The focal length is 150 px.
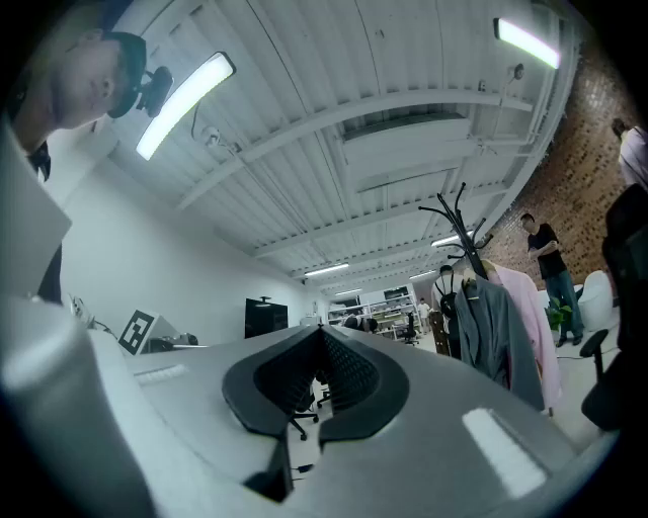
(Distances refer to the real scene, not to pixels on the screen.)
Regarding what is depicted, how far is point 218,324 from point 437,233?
5.276 m

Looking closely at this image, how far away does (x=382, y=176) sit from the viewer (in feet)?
5.319

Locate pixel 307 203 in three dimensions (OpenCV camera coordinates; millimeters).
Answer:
(-260, -779, 2323)

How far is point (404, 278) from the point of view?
16.461 feet

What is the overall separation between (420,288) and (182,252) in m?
6.707

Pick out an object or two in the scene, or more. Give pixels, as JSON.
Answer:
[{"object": "grey jacket", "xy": [487, 330]}]

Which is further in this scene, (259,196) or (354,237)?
(354,237)

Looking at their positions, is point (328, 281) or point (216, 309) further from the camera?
point (328, 281)

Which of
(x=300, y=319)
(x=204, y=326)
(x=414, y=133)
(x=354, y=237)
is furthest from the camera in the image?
(x=300, y=319)

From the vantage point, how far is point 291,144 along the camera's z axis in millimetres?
1464

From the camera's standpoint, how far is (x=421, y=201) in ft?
7.887

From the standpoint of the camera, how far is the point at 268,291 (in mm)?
3537

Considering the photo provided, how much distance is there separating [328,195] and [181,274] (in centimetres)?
245.8

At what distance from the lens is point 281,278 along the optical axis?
13.779 ft

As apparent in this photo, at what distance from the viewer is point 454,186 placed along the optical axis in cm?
211.2

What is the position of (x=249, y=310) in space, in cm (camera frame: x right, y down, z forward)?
(-120.4, 92.1, 225.2)

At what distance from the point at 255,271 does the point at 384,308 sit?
4.346 m

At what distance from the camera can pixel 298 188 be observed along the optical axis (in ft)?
6.679
